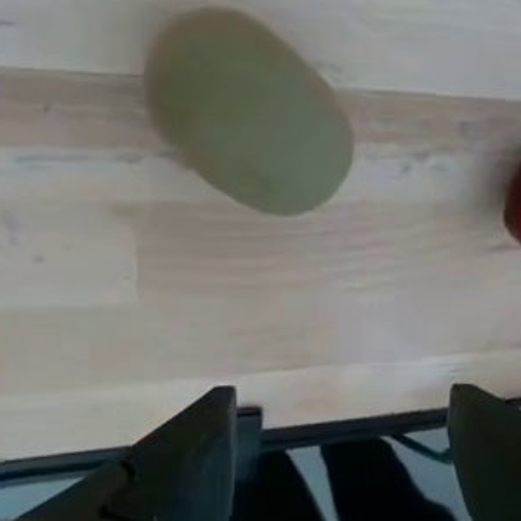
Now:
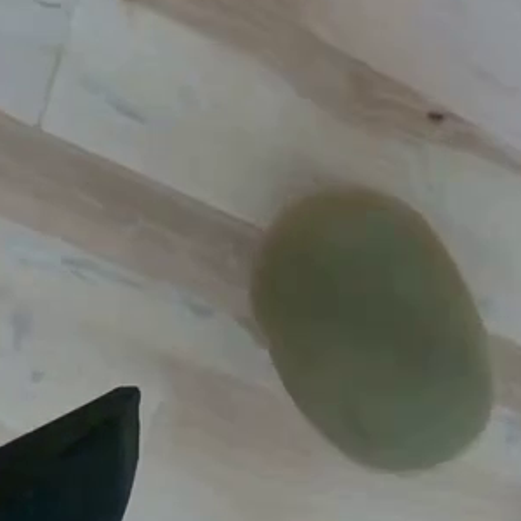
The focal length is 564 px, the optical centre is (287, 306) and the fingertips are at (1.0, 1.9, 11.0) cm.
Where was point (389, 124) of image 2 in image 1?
out of view
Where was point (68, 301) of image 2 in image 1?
[34, 191]
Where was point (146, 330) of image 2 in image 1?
[99, 191]
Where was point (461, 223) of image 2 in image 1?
[284, 6]
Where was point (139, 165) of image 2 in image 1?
[31, 62]
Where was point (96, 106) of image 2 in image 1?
out of view
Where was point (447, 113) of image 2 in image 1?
out of view
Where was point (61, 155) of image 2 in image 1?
out of view
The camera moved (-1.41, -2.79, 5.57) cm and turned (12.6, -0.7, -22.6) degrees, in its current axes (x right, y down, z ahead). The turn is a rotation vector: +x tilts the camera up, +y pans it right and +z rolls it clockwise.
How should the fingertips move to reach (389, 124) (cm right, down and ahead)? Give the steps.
In image 1: out of view, so can't triangulate
Depth by eye ≈ 13.9 cm
Right of the camera = (x − centre x) × depth ÷ focal length = (389 − 287) × 13.9 ÷ 564 = 2.5 cm
Down from the camera = (y − centre y) × depth ÷ focal length = (124 − 306) × 13.9 ÷ 564 = -4.5 cm
From the fingertips = (right, down, depth) − fingertips = (2.5, -4.5, 13.9) − (1.0, 1.9, 11.0) = (1.5, -6.4, 2.9) cm
If I closed now, would that point be between the fingertips? no
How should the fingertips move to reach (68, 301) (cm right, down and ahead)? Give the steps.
In image 1: (34, 191)
Lens distortion: small
Corrected for the turn = (34, 191) rotated by (-12.6, 0.7, 22.6) degrees = (89, 231)
Disparity in y = 231 − 301 = -70 px
Pixels from centre = 231 − 306 = -75 px
Depth = (focal length × move down − pixels from centre × move ahead) ÷ disparity = (564 × (-2.79) − (-75) × 5.57) ÷ (-70) = (-1573.56 − (-417.75)) ÷ (-70) = -1155.81 ÷ (-70) = 16.5 cm
Right of the camera = (x − centre x) × depth ÷ focal length = (68 − 287) × 16.5 ÷ 564 = -6.4 cm
Down from the camera = (y − centre y) × depth ÷ focal length = (301 − 306) × 16.5 ÷ 564 = -0.1 cm
From the fingertips = (right, down, depth) − fingertips = (-6.4, -0.1, 16.5) − (1.0, 1.9, 11.0) = (-7.4, -2.0, 5.5) cm
If I closed now, would that point be between the fingertips? no
